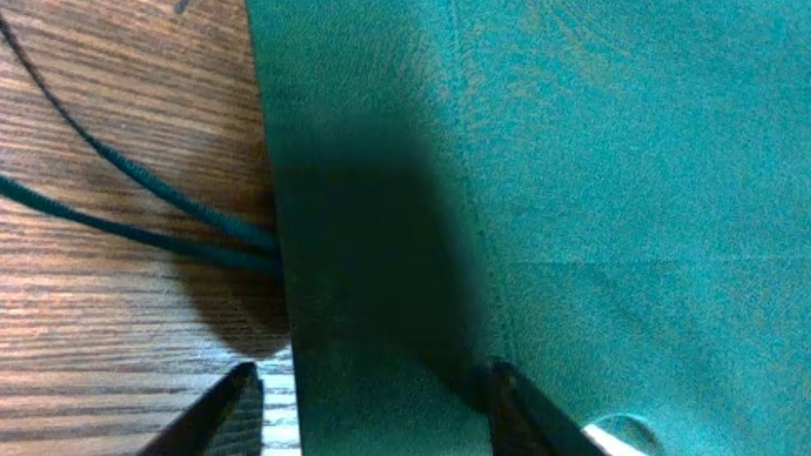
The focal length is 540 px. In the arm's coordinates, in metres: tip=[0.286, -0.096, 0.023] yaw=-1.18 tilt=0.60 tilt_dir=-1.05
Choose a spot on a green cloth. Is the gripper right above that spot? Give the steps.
Green cloth: pixel (585, 80)
Going straight down, the gripper lands at: (324, 335)
Error right in the image ≈ 0.070 m
Error up in the image ≈ 0.046 m
Image right, in the arm's axes = (cos(yaw), sin(yaw)) = (cos(-1.18), sin(-1.18)) = (0.381, -0.925)
Image up, in the arm's axes = (-sin(yaw), cos(yaw)) = (0.925, 0.381)
Move = error right × image right + error up × image up = 0.070 × (0.381, -0.925) + 0.046 × (0.925, 0.381) = (0.069, -0.047) m
New position = tip + move = (0.286, -0.096) + (0.069, -0.047) = (0.355, -0.143) m
Length of the move = √(0.069² + (-0.047)²) = 0.083 m
Lined up (within 0.02 m)? 0.083 ≥ 0.02, so no
